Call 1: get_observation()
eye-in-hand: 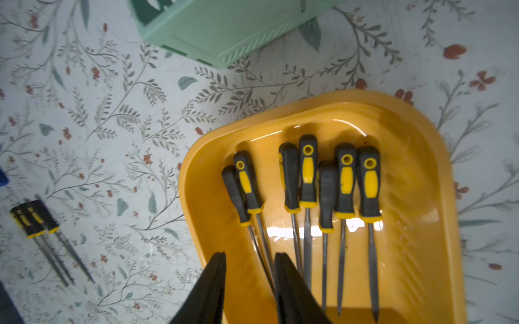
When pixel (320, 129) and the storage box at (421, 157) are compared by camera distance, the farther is pixel (320, 129).
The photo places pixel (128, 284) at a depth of 31cm.
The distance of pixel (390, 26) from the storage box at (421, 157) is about 10cm.
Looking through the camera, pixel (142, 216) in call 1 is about 26cm away.
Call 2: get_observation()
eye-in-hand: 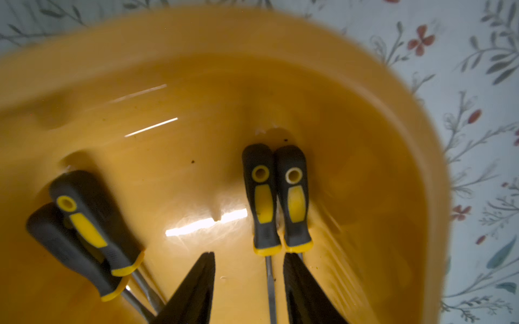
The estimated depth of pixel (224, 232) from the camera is 11cm.
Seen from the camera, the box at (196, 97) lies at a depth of 9cm.
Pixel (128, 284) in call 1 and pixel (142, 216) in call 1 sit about 14cm from each other.
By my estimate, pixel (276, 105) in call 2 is 9cm from the camera.
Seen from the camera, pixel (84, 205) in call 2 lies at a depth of 9cm.
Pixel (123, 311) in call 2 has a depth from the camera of 12cm.
